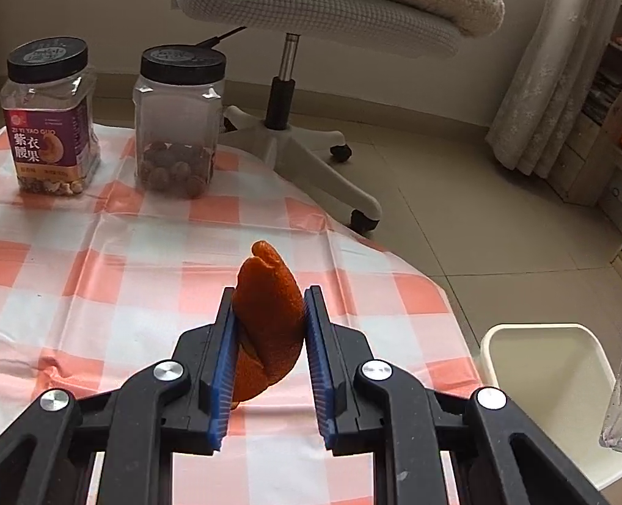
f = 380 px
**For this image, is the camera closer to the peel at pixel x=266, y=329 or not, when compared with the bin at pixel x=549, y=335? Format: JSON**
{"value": true}

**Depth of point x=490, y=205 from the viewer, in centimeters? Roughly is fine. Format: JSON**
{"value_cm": 114}

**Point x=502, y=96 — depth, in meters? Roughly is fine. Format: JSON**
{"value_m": 1.36}

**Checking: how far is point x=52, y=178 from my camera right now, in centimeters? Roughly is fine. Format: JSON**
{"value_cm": 35}

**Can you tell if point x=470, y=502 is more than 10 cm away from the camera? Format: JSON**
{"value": false}

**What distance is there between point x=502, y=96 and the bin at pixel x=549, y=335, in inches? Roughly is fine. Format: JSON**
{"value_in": 52}

